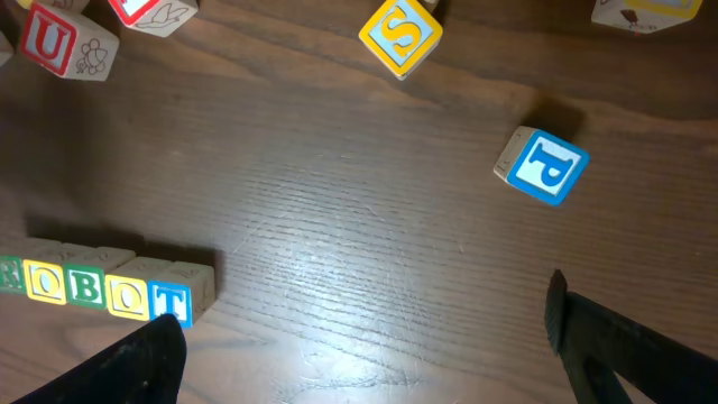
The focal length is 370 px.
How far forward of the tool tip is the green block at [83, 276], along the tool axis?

about 11.9 centimetres

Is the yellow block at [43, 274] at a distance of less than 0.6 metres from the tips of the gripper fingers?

yes

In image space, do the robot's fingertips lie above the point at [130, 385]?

yes

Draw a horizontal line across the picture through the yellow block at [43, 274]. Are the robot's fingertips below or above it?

below

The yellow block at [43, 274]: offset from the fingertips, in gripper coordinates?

20.7 centimetres left, 7.2 centimetres down, 12.3 centimetres forward

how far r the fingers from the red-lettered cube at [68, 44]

about 21.9 centimetres

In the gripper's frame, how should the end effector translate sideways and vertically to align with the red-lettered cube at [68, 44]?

15.6 centimetres left, 6.7 centimetres up

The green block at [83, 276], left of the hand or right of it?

left

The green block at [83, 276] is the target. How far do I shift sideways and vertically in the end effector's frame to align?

17.7 centimetres left, 7.1 centimetres down

